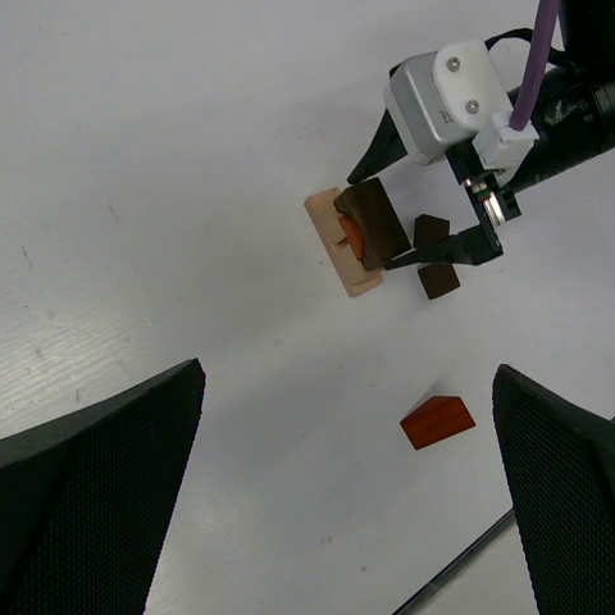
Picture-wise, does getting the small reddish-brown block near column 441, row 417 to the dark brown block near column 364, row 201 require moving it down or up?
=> up
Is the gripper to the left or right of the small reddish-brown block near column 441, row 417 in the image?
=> left
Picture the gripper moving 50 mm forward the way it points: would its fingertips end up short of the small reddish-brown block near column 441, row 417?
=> yes
